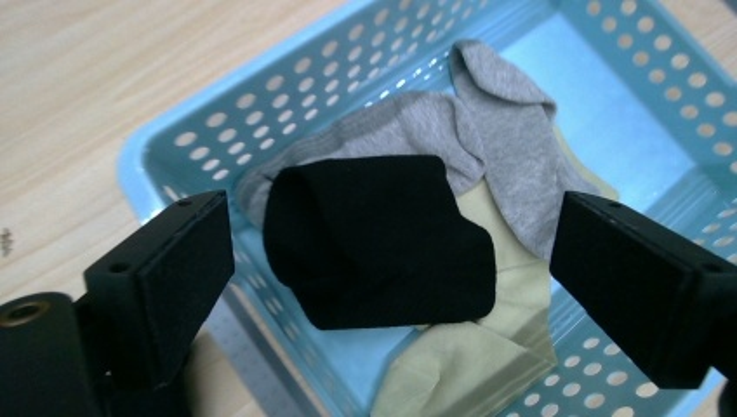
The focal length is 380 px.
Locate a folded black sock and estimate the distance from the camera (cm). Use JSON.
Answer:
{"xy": [378, 237], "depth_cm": 17.5}

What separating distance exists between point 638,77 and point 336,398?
27.4 cm

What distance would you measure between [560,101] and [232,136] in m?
0.212

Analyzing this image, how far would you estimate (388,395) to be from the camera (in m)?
0.204

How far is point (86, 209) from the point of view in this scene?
0.713 ft

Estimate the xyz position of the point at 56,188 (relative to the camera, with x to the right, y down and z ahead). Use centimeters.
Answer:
(-18.2, -1.2, 21.8)

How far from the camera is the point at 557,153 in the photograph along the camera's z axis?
0.720ft

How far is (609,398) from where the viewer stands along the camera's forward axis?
0.164 meters

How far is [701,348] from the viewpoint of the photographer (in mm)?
65

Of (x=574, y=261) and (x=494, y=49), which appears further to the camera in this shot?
(x=494, y=49)

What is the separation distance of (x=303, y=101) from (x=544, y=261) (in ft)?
0.545

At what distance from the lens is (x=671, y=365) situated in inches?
2.62

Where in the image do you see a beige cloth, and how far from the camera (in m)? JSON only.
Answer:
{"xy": [470, 357], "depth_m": 0.204}

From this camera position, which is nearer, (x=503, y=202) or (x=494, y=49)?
(x=503, y=202)

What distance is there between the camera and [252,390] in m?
0.130

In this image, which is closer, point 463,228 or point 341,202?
point 341,202

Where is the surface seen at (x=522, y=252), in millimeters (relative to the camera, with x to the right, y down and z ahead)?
(91, 26, 223)

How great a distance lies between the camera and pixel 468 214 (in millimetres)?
228

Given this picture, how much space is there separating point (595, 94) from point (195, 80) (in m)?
0.266

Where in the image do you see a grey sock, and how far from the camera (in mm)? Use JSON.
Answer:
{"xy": [506, 146], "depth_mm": 228}
